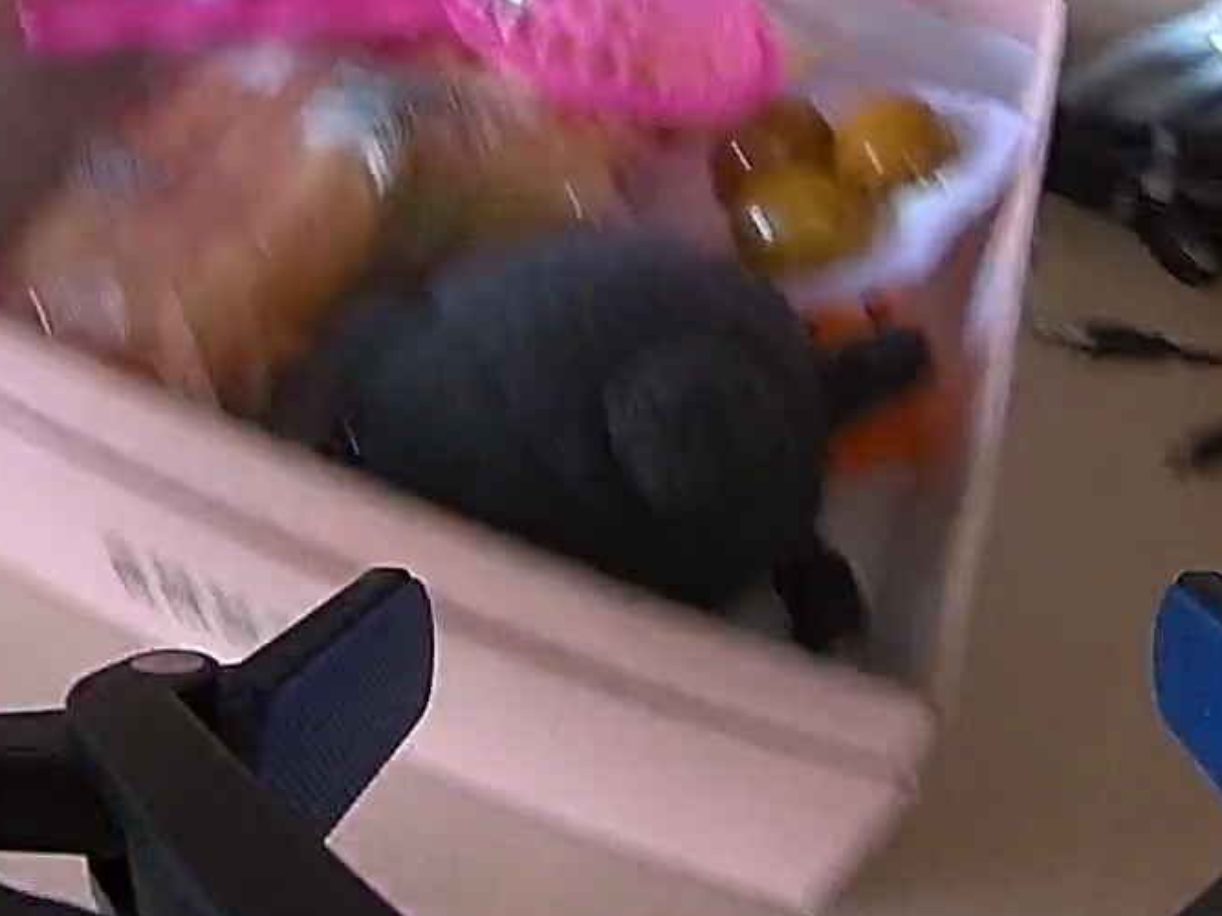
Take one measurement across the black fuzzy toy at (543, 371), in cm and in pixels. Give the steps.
Actual size ≈ 7.1 cm
Endpoints: (380, 312), (824, 474)
Size in pixels = sqrt((824 - 380)^2 + (474 - 312)^2) = 473 px
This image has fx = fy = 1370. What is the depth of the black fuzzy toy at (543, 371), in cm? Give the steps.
Depth = focal length * actual size / size in pixels = 1370 * 7.1 / 473 = 20.6 cm
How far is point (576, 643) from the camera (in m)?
0.174
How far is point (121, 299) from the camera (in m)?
0.198
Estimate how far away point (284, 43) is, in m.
0.240
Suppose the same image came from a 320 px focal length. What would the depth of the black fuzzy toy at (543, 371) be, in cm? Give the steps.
Depth = focal length * actual size / size in pixels = 320 * 7.1 / 473 = 4.8 cm
